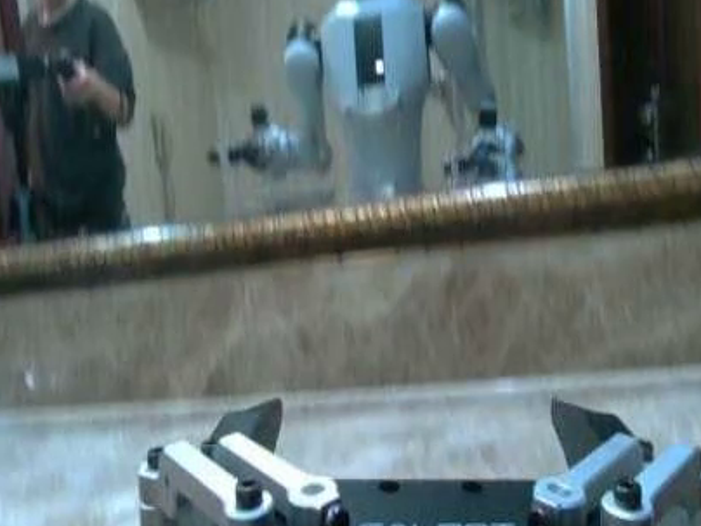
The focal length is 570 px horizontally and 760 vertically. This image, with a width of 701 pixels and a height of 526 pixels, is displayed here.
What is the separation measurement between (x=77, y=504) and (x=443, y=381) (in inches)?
15.87

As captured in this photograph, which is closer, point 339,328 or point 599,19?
point 339,328

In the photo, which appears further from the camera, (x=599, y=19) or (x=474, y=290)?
(x=599, y=19)

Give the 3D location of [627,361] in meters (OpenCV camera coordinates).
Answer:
(0.316, 0.085, 0.627)

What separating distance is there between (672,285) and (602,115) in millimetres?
1156

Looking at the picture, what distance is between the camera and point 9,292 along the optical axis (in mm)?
808

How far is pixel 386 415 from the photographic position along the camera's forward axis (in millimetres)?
647

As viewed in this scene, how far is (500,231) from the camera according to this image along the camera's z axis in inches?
25.13

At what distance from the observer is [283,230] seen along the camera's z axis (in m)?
0.685

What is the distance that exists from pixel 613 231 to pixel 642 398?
138 mm

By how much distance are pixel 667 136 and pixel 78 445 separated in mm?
1503

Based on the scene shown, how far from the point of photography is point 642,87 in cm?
157.4

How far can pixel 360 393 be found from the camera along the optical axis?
27.80 inches

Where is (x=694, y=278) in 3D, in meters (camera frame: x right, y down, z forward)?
(0.380, 0.013, 0.598)

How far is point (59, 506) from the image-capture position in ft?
1.960

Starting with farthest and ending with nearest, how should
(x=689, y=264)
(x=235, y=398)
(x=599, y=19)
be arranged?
(x=599, y=19)
(x=235, y=398)
(x=689, y=264)

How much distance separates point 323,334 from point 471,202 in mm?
220

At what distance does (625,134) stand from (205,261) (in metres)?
1.360

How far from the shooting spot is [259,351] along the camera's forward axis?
730 millimetres

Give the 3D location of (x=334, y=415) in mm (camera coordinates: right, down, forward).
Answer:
(-18, 133, 670)

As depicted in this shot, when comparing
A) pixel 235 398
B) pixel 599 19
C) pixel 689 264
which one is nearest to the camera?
pixel 689 264

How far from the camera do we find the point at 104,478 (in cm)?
63.0
